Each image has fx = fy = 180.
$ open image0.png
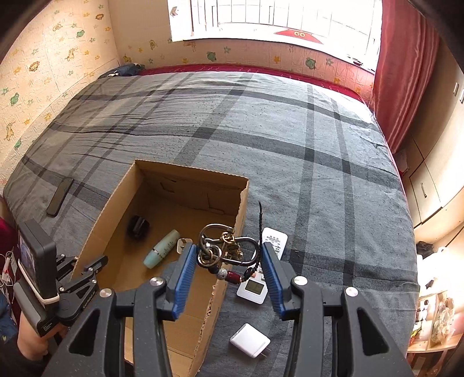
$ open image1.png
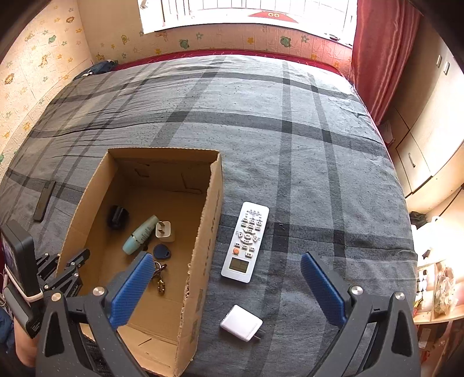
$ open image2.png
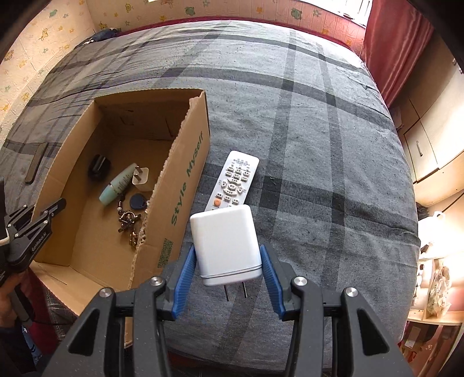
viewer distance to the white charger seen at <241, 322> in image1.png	213 mm
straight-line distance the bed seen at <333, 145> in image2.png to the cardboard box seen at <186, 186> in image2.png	282 mm
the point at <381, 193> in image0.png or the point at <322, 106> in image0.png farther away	the point at <322, 106> in image0.png
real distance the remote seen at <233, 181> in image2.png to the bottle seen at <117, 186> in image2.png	184 mm
